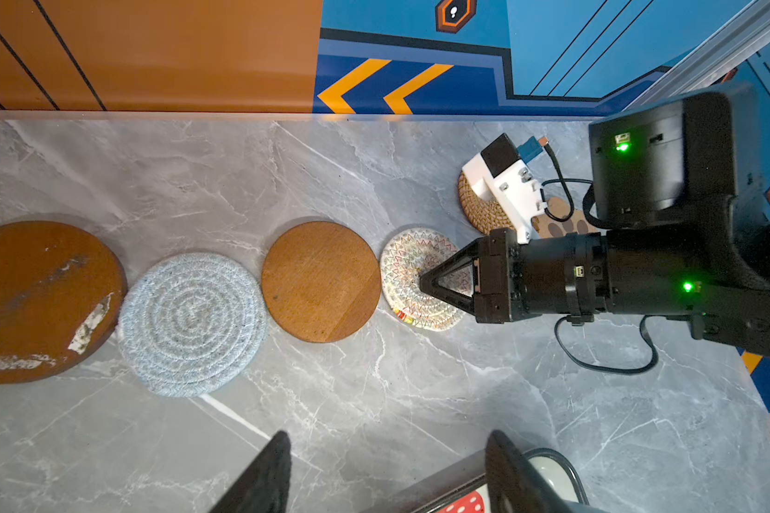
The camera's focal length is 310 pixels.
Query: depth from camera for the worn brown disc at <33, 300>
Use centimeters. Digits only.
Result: 21.9
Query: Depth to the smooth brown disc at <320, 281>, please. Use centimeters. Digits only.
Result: 28.7
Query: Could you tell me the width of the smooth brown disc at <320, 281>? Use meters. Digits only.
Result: 0.109
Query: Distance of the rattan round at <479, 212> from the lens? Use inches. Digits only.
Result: 14.9
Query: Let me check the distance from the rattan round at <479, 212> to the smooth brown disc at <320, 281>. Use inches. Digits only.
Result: 8.3
